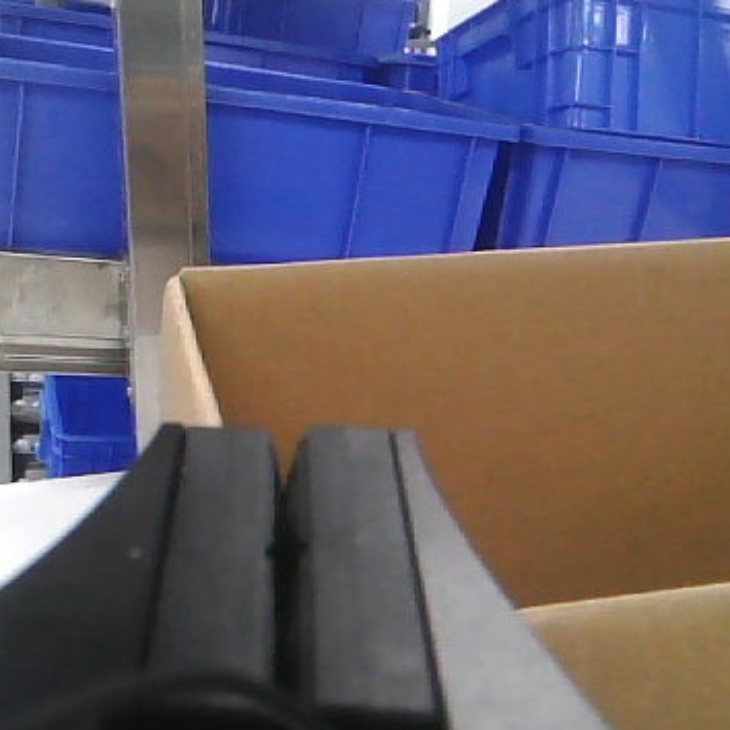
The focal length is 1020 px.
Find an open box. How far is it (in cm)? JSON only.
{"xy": [617, 407], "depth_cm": 51.6}
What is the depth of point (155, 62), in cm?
70.7
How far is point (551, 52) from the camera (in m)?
0.978
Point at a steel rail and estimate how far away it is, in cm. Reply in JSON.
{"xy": [42, 312], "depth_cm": 84.0}
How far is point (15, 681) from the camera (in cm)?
6.6
